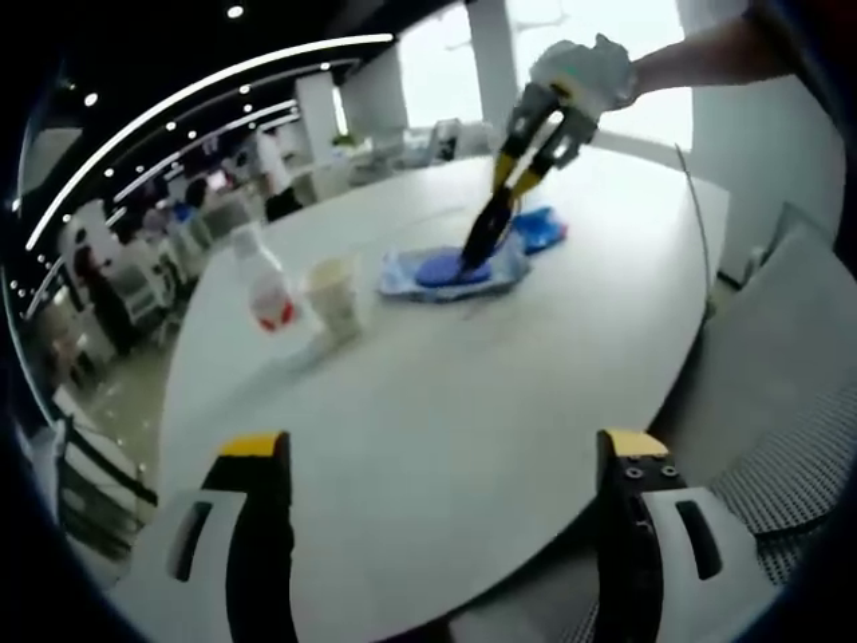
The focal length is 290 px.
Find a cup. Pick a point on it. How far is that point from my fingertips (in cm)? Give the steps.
Where the fingertips would meet: pixel (435, 426), depth ~ 12.4 cm
Cup: pixel (331, 295), depth ~ 30.0 cm
Ahead = object depth - fingertip depth = 30.0 - 12.4 = 17.6 cm
Right of the fingertips ~ -11.9 cm
Down from the fingertips ~ -7.4 cm
Distance = sqrt(ahead**2 + right**2 + down**2) = sqrt(17.6**2 + (-11.9)**2 + (-7.4)**2) = 22.5 cm
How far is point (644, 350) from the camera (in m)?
0.26
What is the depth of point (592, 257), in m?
0.42
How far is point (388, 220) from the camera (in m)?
0.66
